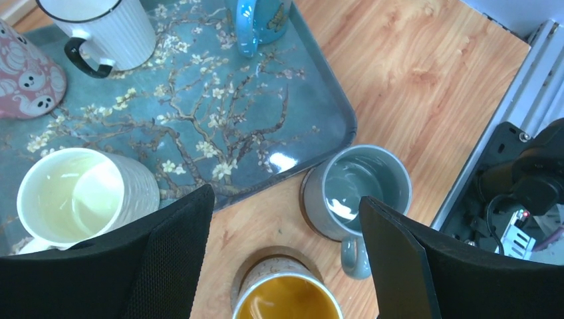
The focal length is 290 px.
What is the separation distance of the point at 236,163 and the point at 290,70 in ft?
0.490

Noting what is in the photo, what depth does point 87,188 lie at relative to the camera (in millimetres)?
330

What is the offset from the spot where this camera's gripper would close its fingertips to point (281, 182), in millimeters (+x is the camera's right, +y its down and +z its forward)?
(-7, 7, 217)

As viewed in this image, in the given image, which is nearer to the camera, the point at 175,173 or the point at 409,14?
the point at 175,173

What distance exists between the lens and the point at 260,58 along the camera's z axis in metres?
0.394

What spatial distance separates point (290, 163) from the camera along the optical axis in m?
0.368

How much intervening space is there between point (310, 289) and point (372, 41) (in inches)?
13.81

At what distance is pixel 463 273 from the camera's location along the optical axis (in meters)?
0.061

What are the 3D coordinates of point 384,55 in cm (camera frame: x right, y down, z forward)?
(14.2, -15.7, 42.0)

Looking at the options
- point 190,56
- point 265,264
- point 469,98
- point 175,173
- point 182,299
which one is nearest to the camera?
point 182,299

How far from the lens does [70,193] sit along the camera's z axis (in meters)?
0.317

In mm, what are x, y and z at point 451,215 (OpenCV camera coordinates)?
(215, 70, 373)

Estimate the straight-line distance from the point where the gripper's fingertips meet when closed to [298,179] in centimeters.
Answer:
22.1

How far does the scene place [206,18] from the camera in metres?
0.400

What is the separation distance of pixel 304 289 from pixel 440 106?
313 millimetres

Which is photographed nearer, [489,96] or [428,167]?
[428,167]

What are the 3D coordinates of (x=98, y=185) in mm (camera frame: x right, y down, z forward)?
(-221, 27, 333)

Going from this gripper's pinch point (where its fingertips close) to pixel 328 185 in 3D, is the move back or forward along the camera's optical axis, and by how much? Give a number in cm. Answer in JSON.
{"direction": "forward", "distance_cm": 20.7}

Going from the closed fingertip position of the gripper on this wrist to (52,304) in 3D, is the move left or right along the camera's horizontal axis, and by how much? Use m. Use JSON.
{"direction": "left", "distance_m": 0.043}

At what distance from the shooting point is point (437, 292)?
71mm

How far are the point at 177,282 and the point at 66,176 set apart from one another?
0.875ft

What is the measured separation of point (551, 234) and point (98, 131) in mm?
608

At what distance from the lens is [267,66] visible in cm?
39.3

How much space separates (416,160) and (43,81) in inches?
18.20

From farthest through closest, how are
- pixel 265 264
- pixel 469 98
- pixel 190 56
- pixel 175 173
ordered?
pixel 469 98 → pixel 190 56 → pixel 175 173 → pixel 265 264

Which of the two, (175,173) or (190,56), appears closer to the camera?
(175,173)

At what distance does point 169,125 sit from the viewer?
0.362m
